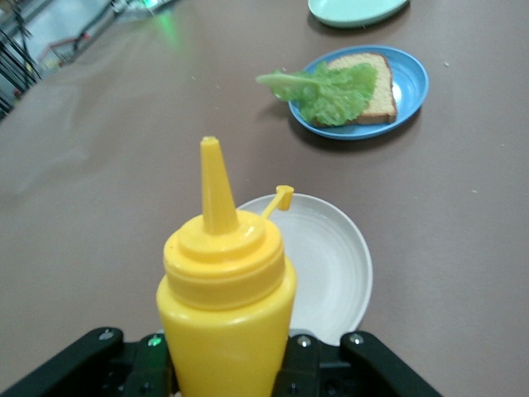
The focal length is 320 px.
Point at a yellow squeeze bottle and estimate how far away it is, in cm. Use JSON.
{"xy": [226, 289], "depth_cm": 9.1}
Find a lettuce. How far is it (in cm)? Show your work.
Pixel: (331, 97)
Edge pixels: (271, 90), (371, 95)
Apparent size = sqrt((371 - 271)**2 + (95 - 90)**2) = 100 px
Physical size ~ 14.8 cm
Distance = focal length * physical size / apparent size = 320 * 14.8 / 100 = 47.4 cm
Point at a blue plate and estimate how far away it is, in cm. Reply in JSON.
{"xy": [410, 76], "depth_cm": 47.2}
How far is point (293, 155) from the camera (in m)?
0.464
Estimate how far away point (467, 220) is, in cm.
34.9
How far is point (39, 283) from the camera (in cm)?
45.6
